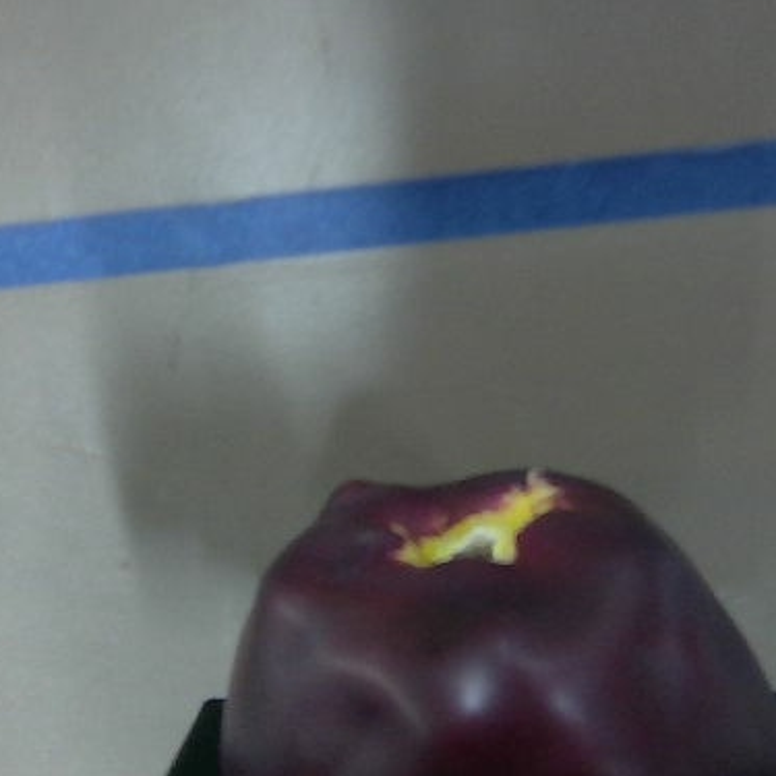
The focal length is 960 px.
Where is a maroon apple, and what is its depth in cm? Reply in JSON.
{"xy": [491, 679], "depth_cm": 13.3}
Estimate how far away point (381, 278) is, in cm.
15.4
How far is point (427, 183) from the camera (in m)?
0.148
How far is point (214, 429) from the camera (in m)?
0.162
